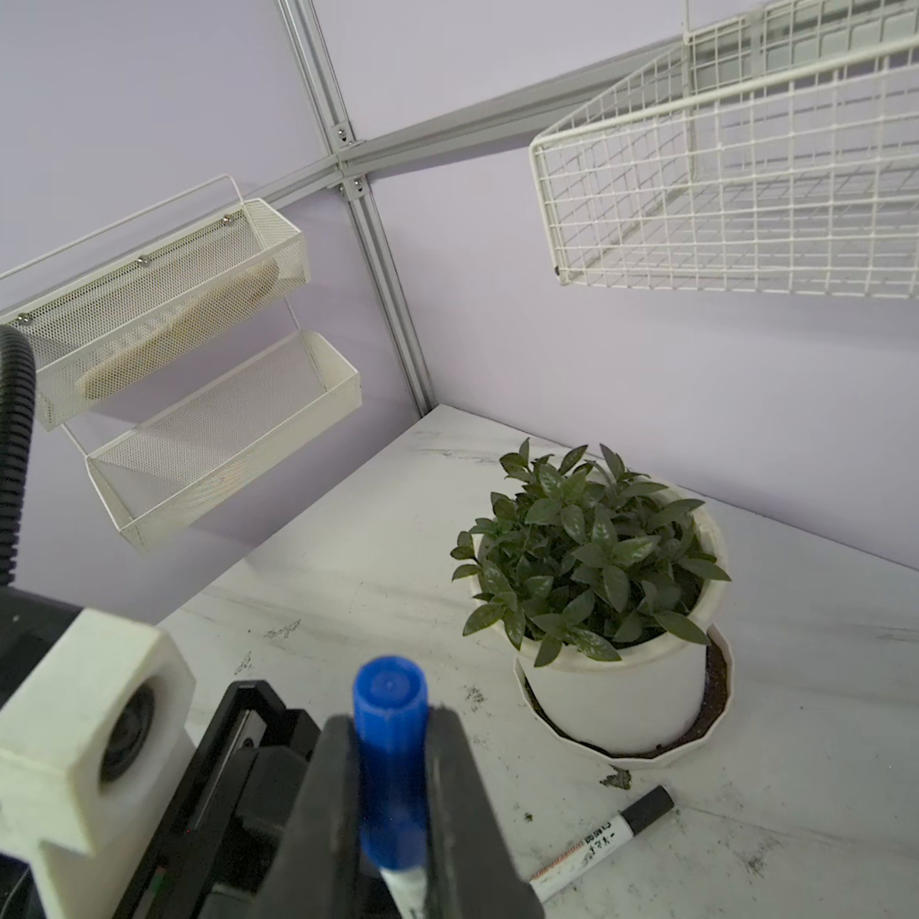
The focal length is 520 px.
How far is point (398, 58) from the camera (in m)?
0.568
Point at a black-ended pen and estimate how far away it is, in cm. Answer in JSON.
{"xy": [622, 828], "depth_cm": 34.2}
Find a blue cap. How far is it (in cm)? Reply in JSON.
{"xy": [392, 681], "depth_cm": 8.7}
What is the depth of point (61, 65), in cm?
54.6
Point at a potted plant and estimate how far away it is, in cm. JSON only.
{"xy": [596, 560], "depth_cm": 28.5}
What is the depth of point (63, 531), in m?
0.654
